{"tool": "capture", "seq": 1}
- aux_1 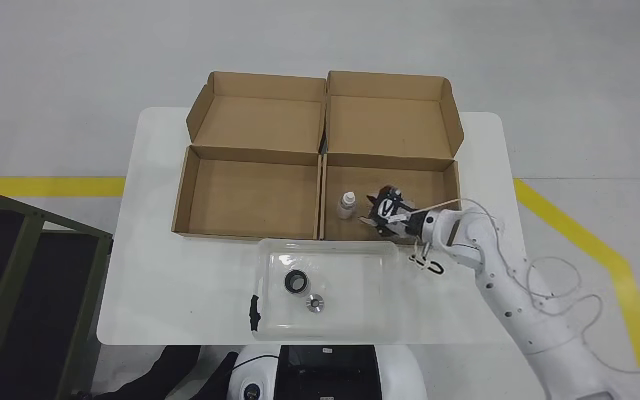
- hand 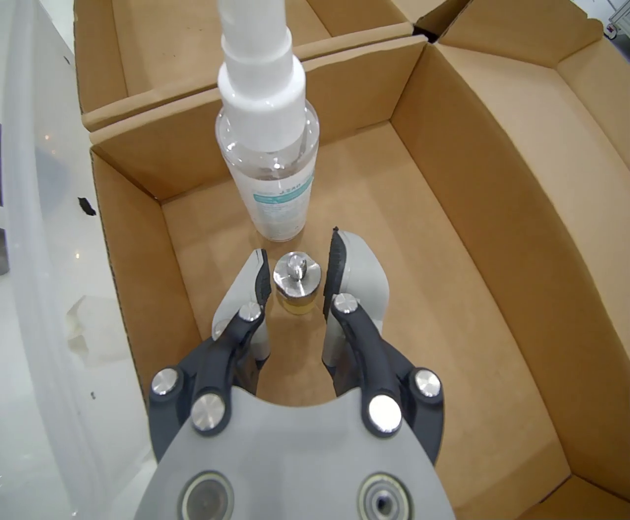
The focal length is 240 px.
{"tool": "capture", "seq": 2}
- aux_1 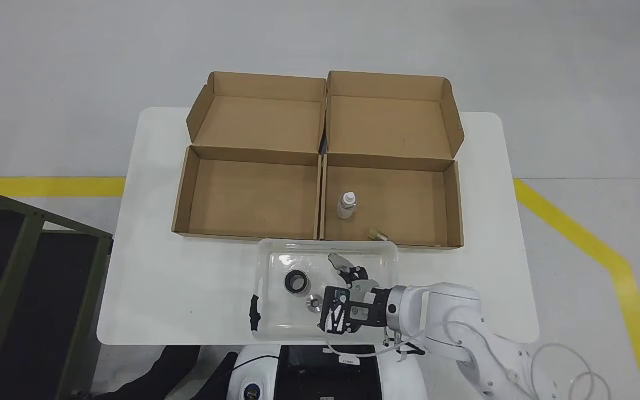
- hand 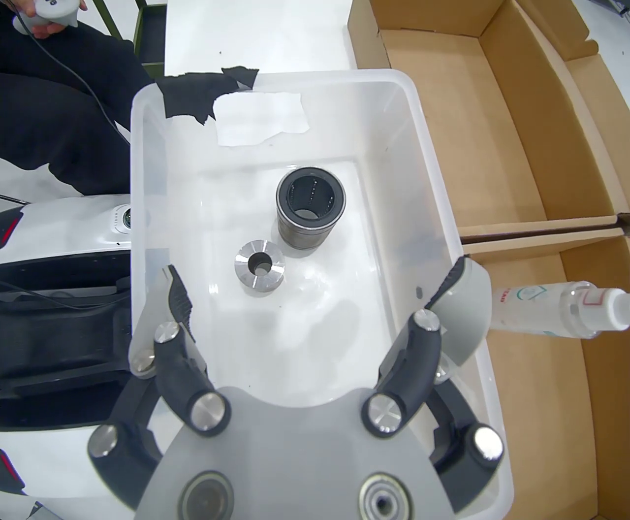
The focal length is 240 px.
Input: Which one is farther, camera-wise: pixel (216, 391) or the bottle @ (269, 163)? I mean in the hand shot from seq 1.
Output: The bottle @ (269, 163).
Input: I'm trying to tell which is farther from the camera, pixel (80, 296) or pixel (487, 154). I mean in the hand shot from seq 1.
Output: Pixel (80, 296).
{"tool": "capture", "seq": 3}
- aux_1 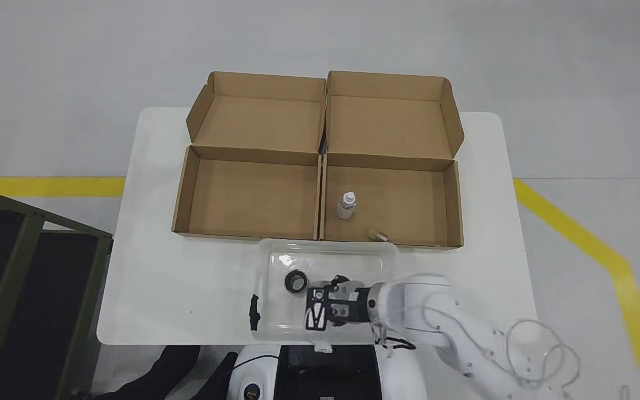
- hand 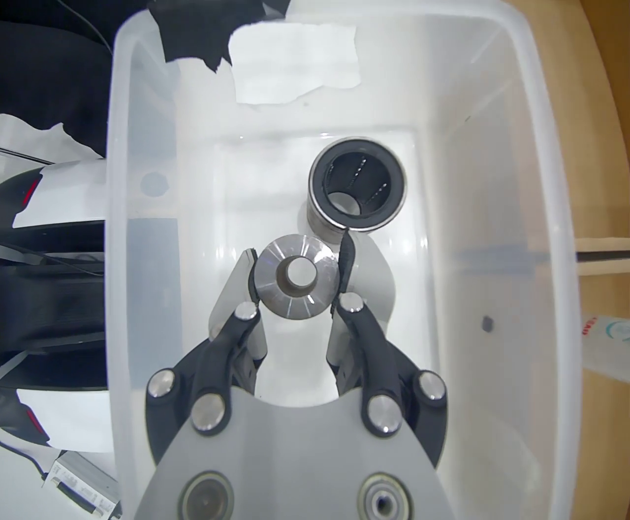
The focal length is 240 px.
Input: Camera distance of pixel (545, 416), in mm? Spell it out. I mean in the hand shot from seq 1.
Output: One hundred fifty millimetres.
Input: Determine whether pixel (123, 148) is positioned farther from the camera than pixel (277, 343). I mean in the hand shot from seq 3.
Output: No.
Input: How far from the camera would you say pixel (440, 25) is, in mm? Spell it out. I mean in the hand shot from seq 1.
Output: One hundred thirty-nine millimetres.
